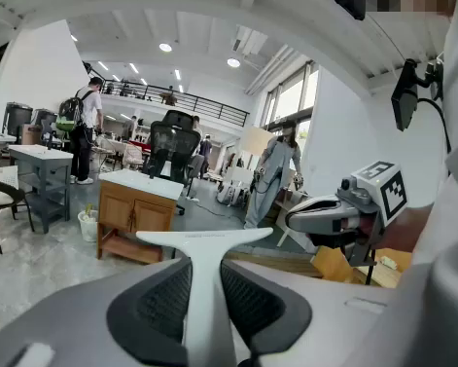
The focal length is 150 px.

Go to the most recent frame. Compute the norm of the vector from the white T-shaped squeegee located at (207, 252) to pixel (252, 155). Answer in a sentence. The distance from the white T-shaped squeegee located at (207, 252) to pixel (252, 155) is 3.87 m.
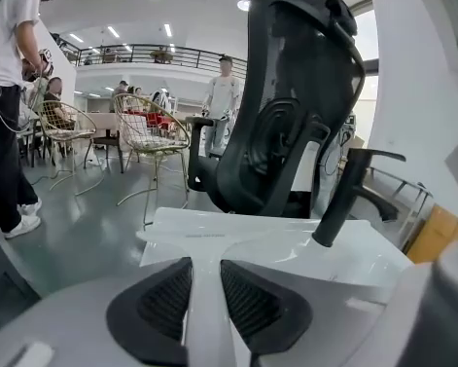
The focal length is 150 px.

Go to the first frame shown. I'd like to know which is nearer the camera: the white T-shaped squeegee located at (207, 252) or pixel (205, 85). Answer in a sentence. In the comparison between the white T-shaped squeegee located at (207, 252) and pixel (205, 85), the closer to the camera is the white T-shaped squeegee located at (207, 252).
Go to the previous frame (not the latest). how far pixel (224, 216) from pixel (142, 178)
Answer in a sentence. As the crow flies, pixel (224, 216) to pixel (142, 178) is 1.57 m.
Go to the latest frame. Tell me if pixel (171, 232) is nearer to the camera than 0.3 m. Yes.
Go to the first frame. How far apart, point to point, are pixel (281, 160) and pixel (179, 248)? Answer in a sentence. A straight line from pixel (281, 160) to pixel (179, 248) would be 2.03 m long.
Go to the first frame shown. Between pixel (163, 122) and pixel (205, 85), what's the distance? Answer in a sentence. The distance from pixel (163, 122) to pixel (205, 85) is 6.30 m.
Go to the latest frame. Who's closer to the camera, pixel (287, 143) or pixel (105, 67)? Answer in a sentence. Looking at pixel (287, 143) and pixel (105, 67), the camera sits closer to pixel (287, 143).
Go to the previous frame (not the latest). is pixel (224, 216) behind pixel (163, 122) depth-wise Yes.
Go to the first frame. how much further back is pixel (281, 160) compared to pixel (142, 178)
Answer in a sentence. Pixel (281, 160) sits deeper in the scene than pixel (142, 178), by 0.86 m.
